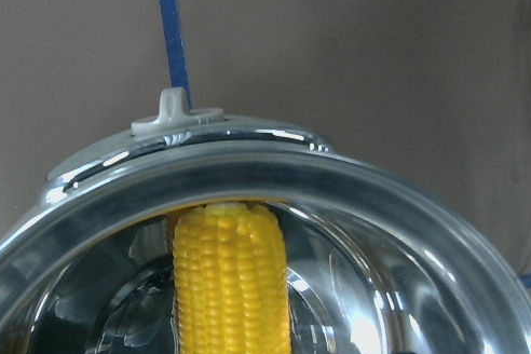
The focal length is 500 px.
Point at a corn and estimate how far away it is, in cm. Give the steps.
Position in the image: (231, 283)
Endpoints: (178, 329), (288, 322)
Size in the image = sqrt((288 - 178)^2 + (329 - 322)^2) = 110 px
True size: about 4.9 cm
Distance = focal length * true size / size in the image = 500 * 4.9 / 110 = 22.3 cm
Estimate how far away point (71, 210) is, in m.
0.163
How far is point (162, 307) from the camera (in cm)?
25.6
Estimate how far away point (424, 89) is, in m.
0.305
